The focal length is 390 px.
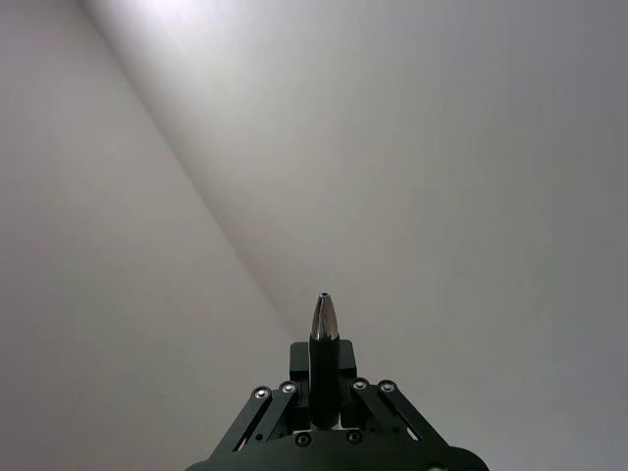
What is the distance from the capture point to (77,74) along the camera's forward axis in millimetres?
873

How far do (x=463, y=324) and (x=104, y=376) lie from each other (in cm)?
64.9

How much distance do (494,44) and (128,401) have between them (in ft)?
2.59

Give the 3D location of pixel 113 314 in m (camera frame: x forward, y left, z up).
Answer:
(0.755, 0.389, -0.155)

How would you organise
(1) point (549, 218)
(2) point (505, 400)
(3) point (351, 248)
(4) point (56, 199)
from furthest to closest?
(4) point (56, 199), (3) point (351, 248), (2) point (505, 400), (1) point (549, 218)

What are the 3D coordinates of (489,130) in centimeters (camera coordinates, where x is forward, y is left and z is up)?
(28.5, -13.2, 7.9)

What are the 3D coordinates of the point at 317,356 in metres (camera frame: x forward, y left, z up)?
(0.148, -0.002, -0.046)

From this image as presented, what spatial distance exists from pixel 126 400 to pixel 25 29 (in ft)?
2.73

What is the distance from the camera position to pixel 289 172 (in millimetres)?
535

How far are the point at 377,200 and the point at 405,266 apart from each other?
8.3cm

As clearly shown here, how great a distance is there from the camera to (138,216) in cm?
83.6

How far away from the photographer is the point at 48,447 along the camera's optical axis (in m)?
0.65

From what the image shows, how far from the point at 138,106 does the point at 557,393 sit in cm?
96.1

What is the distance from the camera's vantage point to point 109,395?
2.327ft

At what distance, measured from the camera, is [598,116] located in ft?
0.75

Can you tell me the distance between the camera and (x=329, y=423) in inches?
5.75

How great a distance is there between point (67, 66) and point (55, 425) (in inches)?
29.60

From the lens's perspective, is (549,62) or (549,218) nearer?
(549,62)

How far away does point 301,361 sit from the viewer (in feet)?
0.50

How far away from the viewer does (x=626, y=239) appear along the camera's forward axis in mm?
250

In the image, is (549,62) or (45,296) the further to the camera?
(45,296)

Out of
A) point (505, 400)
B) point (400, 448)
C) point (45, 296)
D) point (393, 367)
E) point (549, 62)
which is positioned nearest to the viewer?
point (400, 448)
